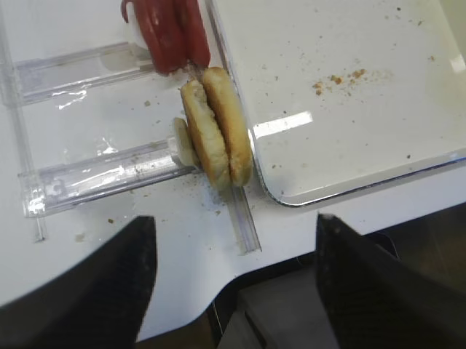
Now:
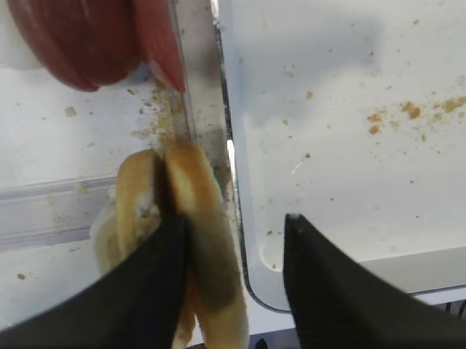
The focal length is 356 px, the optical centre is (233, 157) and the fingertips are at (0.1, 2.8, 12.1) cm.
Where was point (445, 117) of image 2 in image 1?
[357, 81]
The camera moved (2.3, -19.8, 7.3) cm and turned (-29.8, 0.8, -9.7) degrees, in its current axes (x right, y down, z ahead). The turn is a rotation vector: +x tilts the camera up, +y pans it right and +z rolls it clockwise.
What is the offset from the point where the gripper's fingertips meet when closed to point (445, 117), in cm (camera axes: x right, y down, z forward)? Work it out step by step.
Match in image 1: (357, 81)
Lens distortion: small
Without the rotation = (357, 81) rotated by (29.8, -0.8, 9.7) degrees = (419, -127)
Parallax in y = -127 - 117 = -244 px
Pixels from centre = -127 - 157 = -284 px
Depth = (focal length * move down - pixels from centre * move ahead) / parallax = (356 * (-19.8) - (-284) * 7.3) / (-244) = (-7048.8 - (-2073.2)) / (-244) = -4975.6 / (-244) = 20.4 cm
Right of the camera = (x - centre x) * depth / focal length = (445 - 233) * 20.4 / 356 = 12.1 cm
Down from the camera = (y - centre y) * depth / focal length = (117 - 157) * 20.4 / 356 = -2.3 cm
Offset = (right, down, depth) - fingertips = (12.1, -2.3, 20.4) - (0.1, 2.8, 12.1) = (12.0, -5.1, 8.3) cm
Would closing now pinch that exact spot? no
